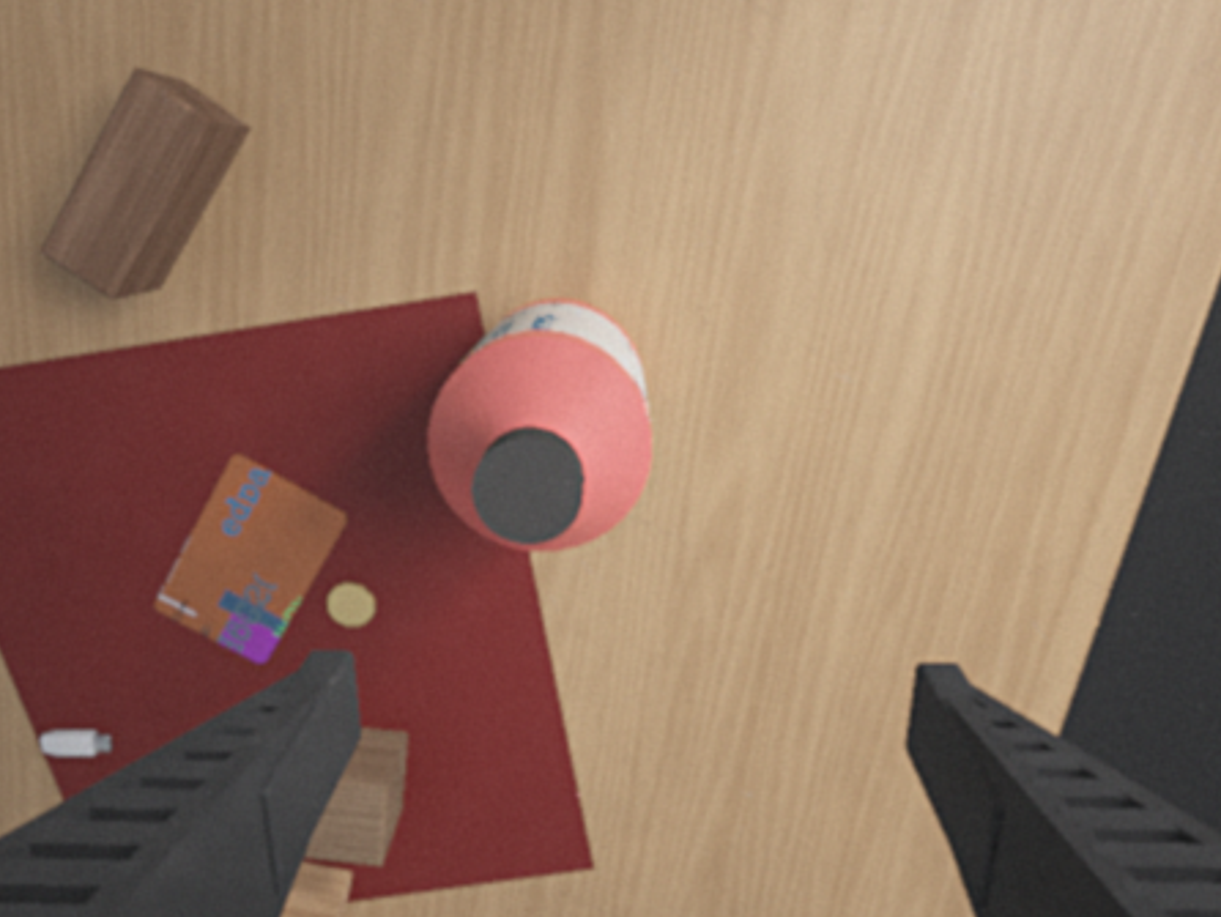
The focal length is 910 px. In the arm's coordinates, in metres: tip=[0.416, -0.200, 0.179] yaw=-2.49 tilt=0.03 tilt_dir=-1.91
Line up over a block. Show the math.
Block: pixel (143, 184)
Where the gripper would land: (624, 437)
Gap right in the picture ≈ -0.166 m
Gap up in the picture ≈ 0.070 m
Picture right, in the arm's axes = (cos(yaw), sin(yaw)) = (cos(-2.49), sin(-2.49)) = (-0.795, -0.606)
Picture up, in the arm's axes = (-sin(yaw), cos(yaw)) = (0.606, -0.795)
Move = gap right · picture right + gap up · picture up = -0.166 · (-0.795, -0.606) + 0.070 · (0.606, -0.795) = (0.174, 0.045) m
New position = tip + move = (0.416, -0.200) + (0.174, 0.045) = (0.590, -0.155) m
Length of the move = √(0.174² + 0.045²) = 0.180 m
Lined up to begin with (within 0.02 m)? 0.180 ≥ 0.02, so no
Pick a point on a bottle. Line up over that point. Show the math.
Bottle: pixel (543, 420)
Where the gripper would land: (624, 437)
Gap right in the picture ≈ -0.023 m
Gap up in the picture ≈ 0.008 m
Picture right, in the arm's axes = (cos(yaw), sin(yaw)) = (cos(-2.49), sin(-2.49)) = (-0.795, -0.606)
Picture up, in the arm's axes = (-sin(yaw), cos(yaw)) = (0.606, -0.795)
Move = gap right · picture right + gap up · picture up = -0.023 · (-0.795, -0.606) + 0.008 · (0.606, -0.795) = (0.023, 0.008) m
New position = tip + move = (0.416, -0.200) + (0.023, 0.008) = (0.439, -0.192) m
Length of the move = √(0.023² + 0.008²) = 0.024 m
Lined up to begin with (within 0.02 m)? 0.024 ≥ 0.02, so no
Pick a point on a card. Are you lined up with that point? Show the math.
Card: pixel (250, 559)
Where the gripper would land: (624, 437)
Gap right in the picture ≈ -0.163 m
Gap up in the picture ≈ -0.086 m
Picture right, in the arm's axes = (cos(yaw), sin(yaw)) = (cos(-2.49), sin(-2.49)) = (-0.795, -0.606)
Picture up, in the arm's axes = (-sin(yaw), cos(yaw)) = (0.606, -0.795)
Move = gap right · picture right + gap up · picture up = -0.163 · (-0.795, -0.606) + (-0.086) · (0.606, -0.795) = (0.077, 0.167) m
New position = tip + move = (0.416, -0.200) + (0.077, 0.167) = (0.493, -0.033) m
Length of the move = √(0.077² + 0.167²) = 0.184 m
Lined up (within 0.02 m)? 0.184 ≥ 0.02, so no
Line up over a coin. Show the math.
Coin: pixel (351, 603)
Where the gripper would land: (624, 437)
Gap right in the picture ≈ -0.119 m
Gap up in the picture ≈ -0.107 m
Picture right, in the arm's axes = (cos(yaw), sin(yaw)) = (cos(-2.49), sin(-2.49)) = (-0.795, -0.606)
Picture up, in the arm's axes = (-sin(yaw), cos(yaw)) = (0.606, -0.795)
Move = gap right · picture right + gap up · picture up = -0.119 · (-0.795, -0.606) + (-0.107) · (0.606, -0.795) = (0.030, 0.157) m
New position = tip + move = (0.416, -0.200) + (0.030, 0.157) = (0.446, -0.043) m
Length of the move = √(0.030² + 0.157²) = 0.160 m
Lined up to begin with (within 0.02 m)? 0.160 ≥ 0.02, so no
